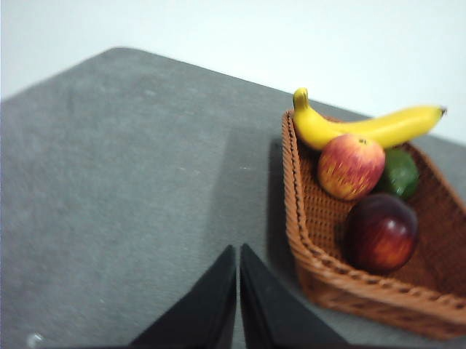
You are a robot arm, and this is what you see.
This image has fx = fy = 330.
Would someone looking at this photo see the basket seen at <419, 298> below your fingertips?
yes
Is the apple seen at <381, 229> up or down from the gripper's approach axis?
down
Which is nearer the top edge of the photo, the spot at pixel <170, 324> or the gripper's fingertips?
the gripper's fingertips
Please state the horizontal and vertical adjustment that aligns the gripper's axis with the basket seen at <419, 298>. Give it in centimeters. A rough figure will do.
right: 12 cm; down: 8 cm
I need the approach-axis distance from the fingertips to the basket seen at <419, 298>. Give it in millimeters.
69 mm
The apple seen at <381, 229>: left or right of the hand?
right
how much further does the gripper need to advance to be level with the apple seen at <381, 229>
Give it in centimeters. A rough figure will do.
13 cm
